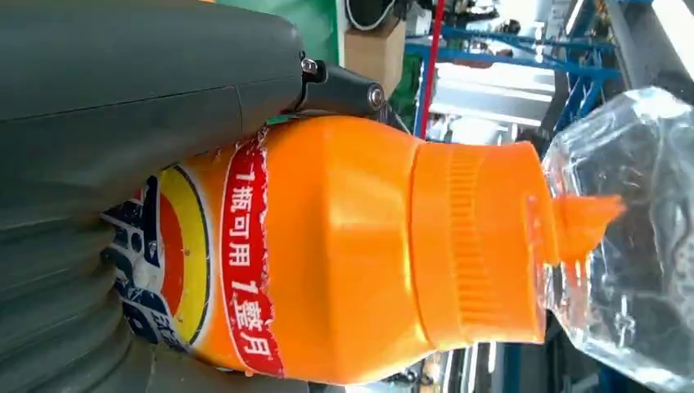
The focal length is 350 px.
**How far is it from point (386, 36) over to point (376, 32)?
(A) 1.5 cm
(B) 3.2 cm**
B

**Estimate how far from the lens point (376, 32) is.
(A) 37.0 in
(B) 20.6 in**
A

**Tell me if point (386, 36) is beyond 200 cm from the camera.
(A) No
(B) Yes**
A

